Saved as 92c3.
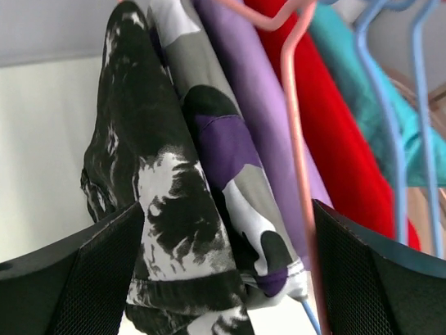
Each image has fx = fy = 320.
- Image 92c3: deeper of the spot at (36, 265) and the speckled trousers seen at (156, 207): The speckled trousers seen at (156, 207).
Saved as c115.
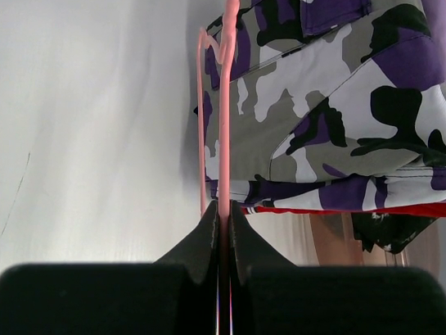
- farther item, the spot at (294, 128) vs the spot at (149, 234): The spot at (149, 234).
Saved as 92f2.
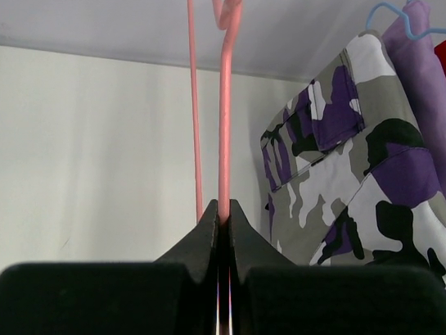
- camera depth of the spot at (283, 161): 44.1 cm.
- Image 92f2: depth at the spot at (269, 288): 3.3 cm.
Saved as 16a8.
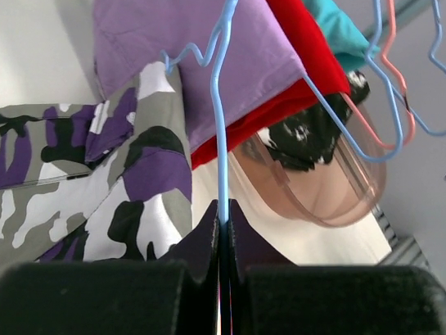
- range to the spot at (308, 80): 26.4 cm.
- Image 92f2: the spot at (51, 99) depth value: 52.9 cm.
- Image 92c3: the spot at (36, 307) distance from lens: 6.7 cm.
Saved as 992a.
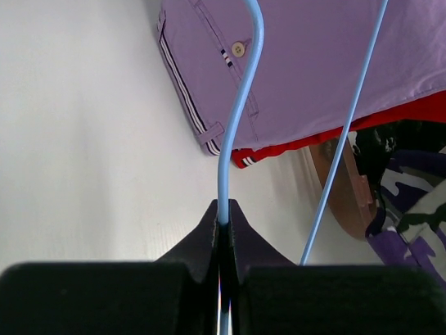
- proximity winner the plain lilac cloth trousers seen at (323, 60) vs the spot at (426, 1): The spot at (426, 1).
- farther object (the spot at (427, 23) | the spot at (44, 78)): The spot at (44, 78).
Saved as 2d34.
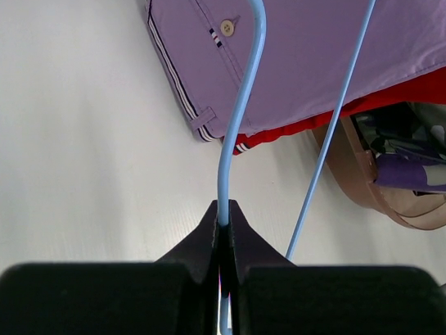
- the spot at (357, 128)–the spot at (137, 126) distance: 27.7 cm.
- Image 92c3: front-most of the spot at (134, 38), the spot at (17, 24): The spot at (134, 38).
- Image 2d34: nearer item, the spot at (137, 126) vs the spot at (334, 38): The spot at (334, 38).
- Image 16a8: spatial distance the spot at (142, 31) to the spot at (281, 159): 35.0 cm.
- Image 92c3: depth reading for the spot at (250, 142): 23.0 cm.
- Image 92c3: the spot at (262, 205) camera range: 20.2 cm.
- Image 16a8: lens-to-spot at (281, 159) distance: 61.0 cm.
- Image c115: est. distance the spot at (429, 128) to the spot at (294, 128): 11.4 cm.
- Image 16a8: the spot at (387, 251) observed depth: 72.4 cm.
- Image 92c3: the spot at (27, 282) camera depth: 6.4 cm.
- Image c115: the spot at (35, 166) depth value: 32.8 cm.
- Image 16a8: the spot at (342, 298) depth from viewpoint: 3.2 cm.
